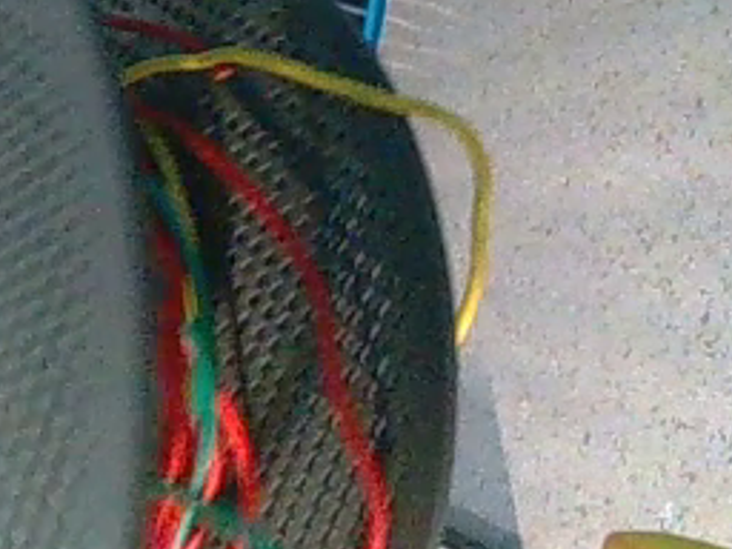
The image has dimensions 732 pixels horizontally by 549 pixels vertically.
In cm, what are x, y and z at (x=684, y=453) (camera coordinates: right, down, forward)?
(11.0, 6.1, 40.7)

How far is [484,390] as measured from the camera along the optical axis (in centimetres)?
56.9

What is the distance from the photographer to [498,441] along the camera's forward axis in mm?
543

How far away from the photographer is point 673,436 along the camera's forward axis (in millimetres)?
414

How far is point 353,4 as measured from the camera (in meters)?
0.909

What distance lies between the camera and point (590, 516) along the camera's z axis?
0.457 m

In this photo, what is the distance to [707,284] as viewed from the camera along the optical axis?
40.9 centimetres

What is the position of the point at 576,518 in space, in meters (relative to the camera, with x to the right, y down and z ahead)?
(0.083, 0.097, 0.468)

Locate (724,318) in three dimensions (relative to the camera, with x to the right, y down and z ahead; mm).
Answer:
(122, 14, 398)

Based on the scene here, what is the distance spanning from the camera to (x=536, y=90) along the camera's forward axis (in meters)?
0.568

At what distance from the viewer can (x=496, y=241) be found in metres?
0.583

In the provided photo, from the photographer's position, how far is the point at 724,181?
40.9 centimetres
